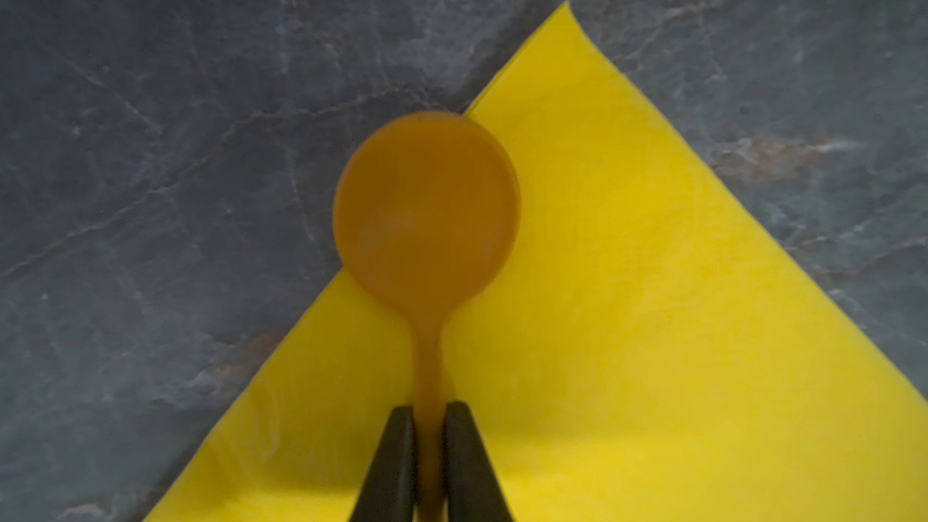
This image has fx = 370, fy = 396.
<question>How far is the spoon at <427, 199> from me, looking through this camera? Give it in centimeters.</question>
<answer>around 8 centimeters</answer>
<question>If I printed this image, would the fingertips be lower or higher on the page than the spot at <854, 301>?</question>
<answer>lower</answer>
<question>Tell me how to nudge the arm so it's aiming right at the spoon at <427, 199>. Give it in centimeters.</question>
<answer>right 0 centimeters and up 6 centimeters</answer>
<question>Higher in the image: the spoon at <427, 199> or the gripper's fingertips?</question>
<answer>the spoon at <427, 199></answer>
